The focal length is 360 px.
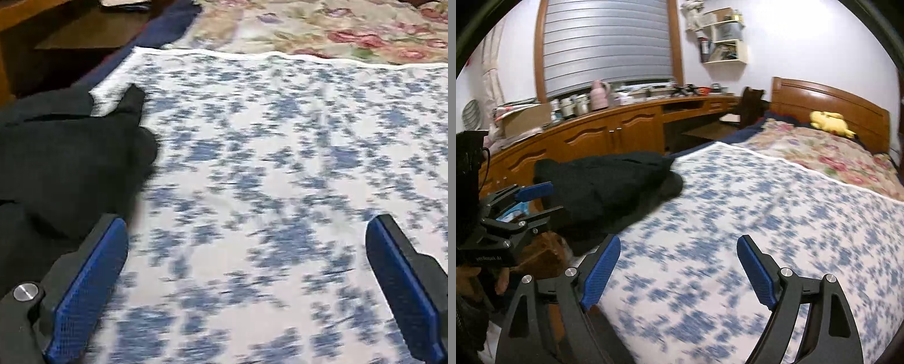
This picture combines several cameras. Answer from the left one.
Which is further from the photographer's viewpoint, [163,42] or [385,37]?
[385,37]

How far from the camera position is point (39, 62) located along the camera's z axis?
1.25m

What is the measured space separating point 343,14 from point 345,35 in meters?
0.33

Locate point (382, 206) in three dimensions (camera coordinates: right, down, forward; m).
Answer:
(0.185, 0.032, 0.394)

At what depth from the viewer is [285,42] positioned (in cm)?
94.5

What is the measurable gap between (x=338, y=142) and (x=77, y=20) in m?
1.42

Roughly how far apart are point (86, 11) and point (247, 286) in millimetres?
1677

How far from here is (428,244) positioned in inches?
13.04

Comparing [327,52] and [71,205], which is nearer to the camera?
[71,205]

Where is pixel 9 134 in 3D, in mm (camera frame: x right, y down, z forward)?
(-215, -39, 310)

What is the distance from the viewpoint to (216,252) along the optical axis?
34.4 centimetres

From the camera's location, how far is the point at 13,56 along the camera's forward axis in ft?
3.66

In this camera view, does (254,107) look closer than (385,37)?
Yes

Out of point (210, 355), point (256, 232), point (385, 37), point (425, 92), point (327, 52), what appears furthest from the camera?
point (385, 37)

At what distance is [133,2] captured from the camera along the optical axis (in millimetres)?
1429

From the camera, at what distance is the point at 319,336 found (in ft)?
0.83

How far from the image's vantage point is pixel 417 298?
80 mm

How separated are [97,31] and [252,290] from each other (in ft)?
4.30

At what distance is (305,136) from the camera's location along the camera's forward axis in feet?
1.71

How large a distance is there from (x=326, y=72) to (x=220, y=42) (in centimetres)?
33.0

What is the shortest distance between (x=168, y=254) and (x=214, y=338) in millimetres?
105

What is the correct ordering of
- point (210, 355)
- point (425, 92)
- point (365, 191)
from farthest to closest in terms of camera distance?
1. point (425, 92)
2. point (365, 191)
3. point (210, 355)

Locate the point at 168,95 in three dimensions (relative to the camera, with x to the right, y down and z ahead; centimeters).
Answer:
(-10.3, -15.5, 63.7)
